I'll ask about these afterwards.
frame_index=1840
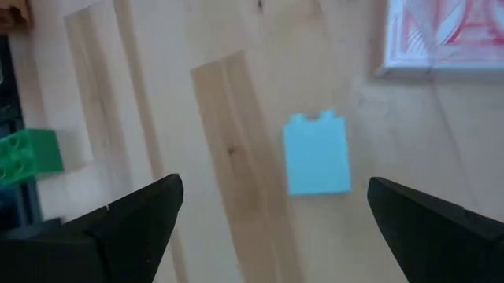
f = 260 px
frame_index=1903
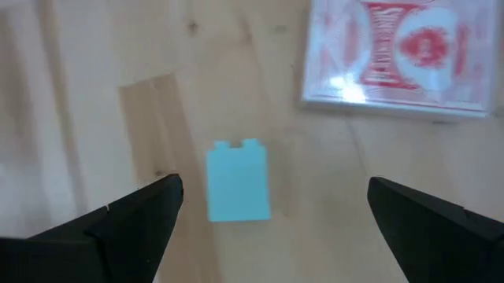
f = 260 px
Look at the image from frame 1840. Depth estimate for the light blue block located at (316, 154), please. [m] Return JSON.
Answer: {"result_m": 0.136}
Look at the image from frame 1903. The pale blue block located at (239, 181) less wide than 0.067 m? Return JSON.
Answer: {"result": true}
